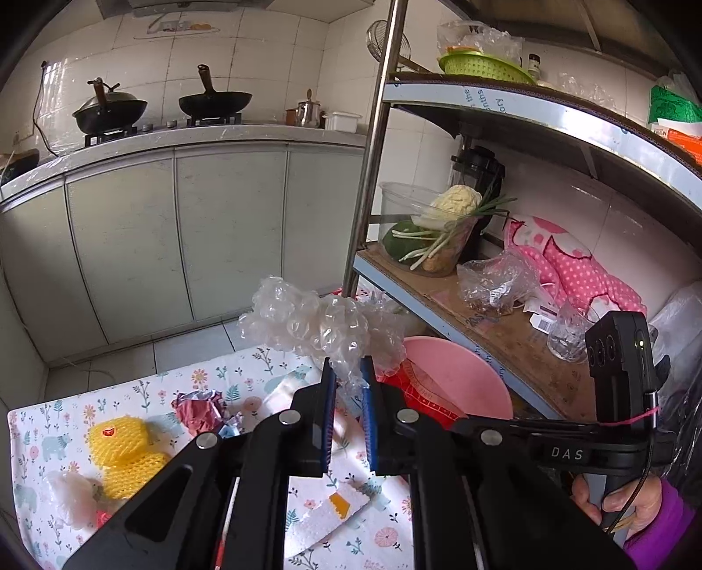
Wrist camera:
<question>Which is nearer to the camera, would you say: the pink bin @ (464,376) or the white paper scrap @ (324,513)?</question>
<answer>The white paper scrap</answer>
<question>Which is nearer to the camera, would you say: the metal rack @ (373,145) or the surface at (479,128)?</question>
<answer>The metal rack @ (373,145)</answer>
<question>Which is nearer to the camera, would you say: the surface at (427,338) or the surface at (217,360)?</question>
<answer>The surface at (217,360)</answer>
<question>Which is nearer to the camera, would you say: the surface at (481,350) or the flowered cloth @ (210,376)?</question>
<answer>The flowered cloth @ (210,376)</answer>
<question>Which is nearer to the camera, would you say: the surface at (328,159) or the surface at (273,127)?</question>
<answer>The surface at (273,127)</answer>
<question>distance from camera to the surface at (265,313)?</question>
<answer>5.0 inches</answer>
